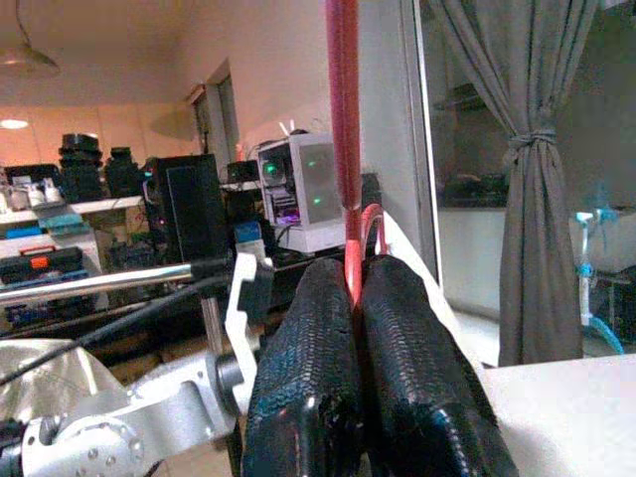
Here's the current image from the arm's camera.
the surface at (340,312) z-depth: 3 in
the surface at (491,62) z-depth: 48 in
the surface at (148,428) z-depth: 10 in
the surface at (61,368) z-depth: 28 in
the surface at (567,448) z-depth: 15 in
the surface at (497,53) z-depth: 48 in
